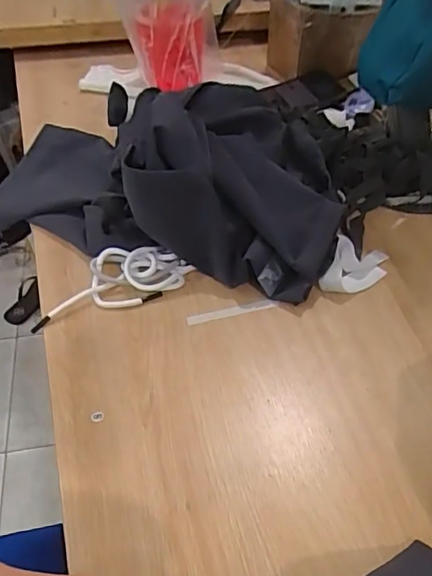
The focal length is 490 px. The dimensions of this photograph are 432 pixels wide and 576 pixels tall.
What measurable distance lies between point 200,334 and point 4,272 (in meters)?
1.427

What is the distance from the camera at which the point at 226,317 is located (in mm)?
527

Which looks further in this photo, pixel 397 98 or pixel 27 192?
pixel 27 192

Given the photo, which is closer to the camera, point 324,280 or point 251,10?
point 324,280

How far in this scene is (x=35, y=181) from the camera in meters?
0.714

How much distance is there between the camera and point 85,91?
2.938 ft

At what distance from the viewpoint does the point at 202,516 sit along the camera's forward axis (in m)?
0.363

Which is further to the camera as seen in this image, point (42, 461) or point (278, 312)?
point (42, 461)

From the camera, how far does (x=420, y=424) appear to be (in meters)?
0.414

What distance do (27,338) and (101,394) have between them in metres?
1.164

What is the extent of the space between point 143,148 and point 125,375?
9.36 inches

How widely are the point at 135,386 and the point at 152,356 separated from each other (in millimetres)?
36

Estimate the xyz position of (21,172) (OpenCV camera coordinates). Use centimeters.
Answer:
(-25.1, -13.4, 73.5)

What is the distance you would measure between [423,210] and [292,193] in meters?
0.183

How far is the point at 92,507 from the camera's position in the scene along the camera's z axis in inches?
14.69

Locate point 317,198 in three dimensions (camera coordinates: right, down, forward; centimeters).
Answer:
(11.4, -8.8, 57.8)

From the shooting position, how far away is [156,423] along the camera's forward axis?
1.422 ft

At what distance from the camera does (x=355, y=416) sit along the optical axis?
1.401 ft

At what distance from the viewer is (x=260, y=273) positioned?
0.527 m

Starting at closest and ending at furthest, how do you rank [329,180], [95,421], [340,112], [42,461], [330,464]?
[330,464]
[95,421]
[329,180]
[340,112]
[42,461]

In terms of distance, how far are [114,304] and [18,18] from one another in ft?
2.112

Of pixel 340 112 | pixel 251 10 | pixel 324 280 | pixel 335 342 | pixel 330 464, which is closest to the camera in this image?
pixel 330 464

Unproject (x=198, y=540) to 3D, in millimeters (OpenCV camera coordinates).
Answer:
(-14, 196, 348)
